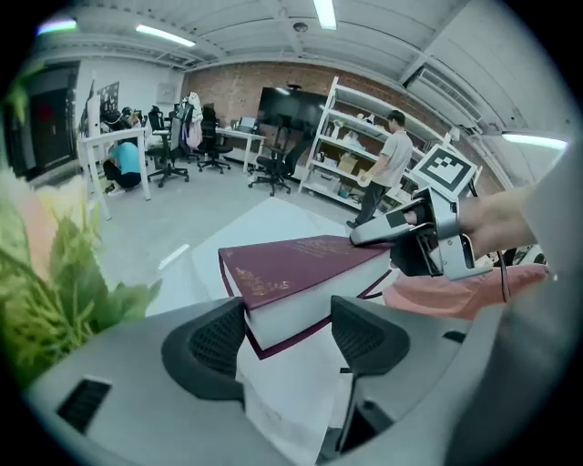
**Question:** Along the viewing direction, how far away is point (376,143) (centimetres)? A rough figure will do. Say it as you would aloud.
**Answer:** two hundred ten centimetres

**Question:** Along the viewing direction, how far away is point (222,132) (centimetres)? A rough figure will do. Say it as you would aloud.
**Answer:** two hundred thirty-one centimetres

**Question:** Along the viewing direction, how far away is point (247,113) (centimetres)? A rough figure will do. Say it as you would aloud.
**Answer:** two hundred fifty centimetres

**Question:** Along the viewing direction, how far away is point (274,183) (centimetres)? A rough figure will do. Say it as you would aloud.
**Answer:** two hundred eighteen centimetres

